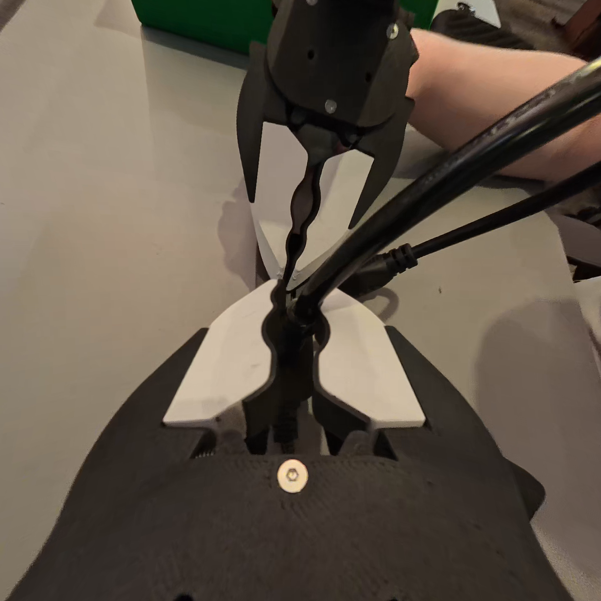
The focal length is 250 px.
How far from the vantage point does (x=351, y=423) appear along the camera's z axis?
0.066 m

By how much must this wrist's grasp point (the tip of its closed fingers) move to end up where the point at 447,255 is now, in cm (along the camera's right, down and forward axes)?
(14.3, -3.5, 10.0)

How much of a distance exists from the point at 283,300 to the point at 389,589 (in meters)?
0.101

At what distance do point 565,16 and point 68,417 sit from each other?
4.181 m

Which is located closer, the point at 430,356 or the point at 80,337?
the point at 80,337

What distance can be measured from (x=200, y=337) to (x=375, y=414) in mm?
62

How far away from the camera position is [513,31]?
1970 millimetres

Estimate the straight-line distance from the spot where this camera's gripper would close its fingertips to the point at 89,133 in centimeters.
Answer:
22.5

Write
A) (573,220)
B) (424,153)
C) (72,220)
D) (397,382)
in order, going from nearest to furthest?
(397,382)
(72,220)
(424,153)
(573,220)

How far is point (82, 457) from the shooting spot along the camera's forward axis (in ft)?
0.471

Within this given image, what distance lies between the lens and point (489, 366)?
0.215 metres

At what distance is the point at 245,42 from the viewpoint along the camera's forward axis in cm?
26.2

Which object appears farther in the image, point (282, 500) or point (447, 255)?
point (447, 255)

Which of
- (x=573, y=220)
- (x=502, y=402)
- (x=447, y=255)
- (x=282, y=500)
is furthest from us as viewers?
(x=573, y=220)

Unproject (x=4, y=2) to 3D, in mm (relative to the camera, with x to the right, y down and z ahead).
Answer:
(-272, -273, 231)

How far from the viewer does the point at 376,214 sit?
0.225 feet

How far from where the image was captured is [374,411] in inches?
2.59

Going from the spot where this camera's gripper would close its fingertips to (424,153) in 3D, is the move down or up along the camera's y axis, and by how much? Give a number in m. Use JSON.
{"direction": "up", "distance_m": 0.157}

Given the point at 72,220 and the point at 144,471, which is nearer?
the point at 144,471

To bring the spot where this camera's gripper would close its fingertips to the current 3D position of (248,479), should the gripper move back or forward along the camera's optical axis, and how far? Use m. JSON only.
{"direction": "back", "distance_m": 0.095}

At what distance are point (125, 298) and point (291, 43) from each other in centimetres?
17.6

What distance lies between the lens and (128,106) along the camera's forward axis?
0.224 metres

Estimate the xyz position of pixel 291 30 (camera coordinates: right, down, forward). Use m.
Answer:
(-0.004, -0.126, 0.117)

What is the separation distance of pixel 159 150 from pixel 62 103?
0.087m

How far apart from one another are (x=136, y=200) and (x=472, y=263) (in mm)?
305

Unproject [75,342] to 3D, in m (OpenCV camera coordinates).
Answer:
(-0.143, 0.027, 0.160)

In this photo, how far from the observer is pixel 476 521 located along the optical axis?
0.044 metres
